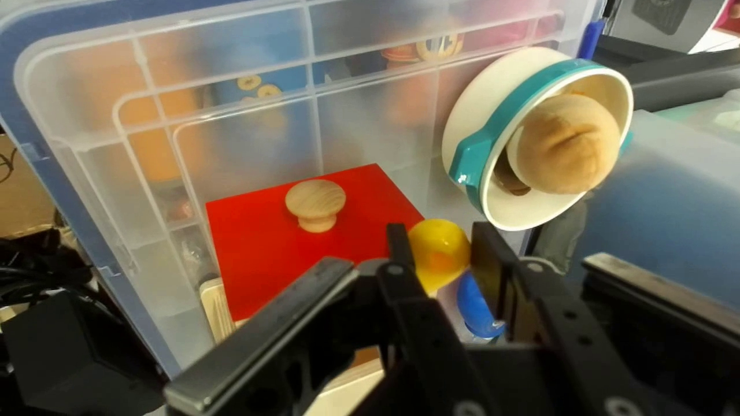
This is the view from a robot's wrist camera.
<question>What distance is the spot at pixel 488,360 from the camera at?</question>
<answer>approx. 9.2cm</answer>
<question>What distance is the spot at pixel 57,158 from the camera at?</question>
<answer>approx. 21.2cm</answer>
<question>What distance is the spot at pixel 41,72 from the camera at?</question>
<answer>approx. 19.0cm</answer>
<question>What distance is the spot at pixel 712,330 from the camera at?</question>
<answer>approx. 9.8cm</answer>
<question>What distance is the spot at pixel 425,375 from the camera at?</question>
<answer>approx. 7.6cm</answer>
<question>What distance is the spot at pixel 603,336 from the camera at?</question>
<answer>approx. 9.0cm</answer>
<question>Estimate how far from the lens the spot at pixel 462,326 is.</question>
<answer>approx. 51.7cm</answer>
